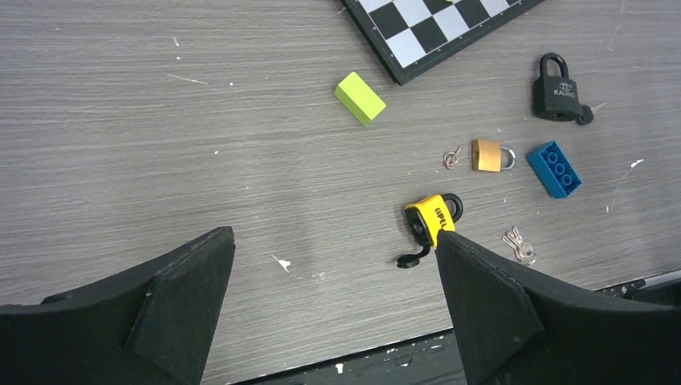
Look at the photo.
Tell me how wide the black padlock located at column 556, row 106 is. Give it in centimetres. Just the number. 5.1
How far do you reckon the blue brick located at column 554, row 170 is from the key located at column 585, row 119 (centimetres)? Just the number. 10.6
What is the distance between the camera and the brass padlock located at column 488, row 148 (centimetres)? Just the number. 40.2
